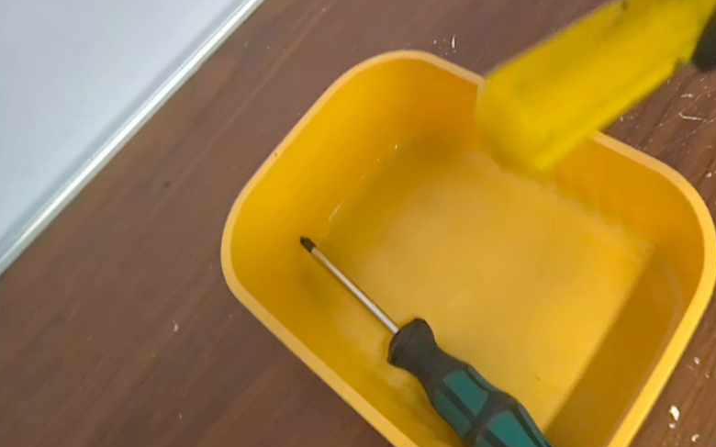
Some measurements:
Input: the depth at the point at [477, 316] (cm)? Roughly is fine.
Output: 34 cm
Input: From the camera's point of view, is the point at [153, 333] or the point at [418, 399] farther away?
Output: the point at [153, 333]
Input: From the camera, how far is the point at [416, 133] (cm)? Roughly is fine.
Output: 42 cm
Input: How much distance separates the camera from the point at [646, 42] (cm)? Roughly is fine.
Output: 10 cm
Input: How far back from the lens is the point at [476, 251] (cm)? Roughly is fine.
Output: 36 cm
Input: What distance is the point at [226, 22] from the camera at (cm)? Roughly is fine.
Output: 57 cm
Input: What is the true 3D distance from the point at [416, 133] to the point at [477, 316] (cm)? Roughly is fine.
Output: 13 cm
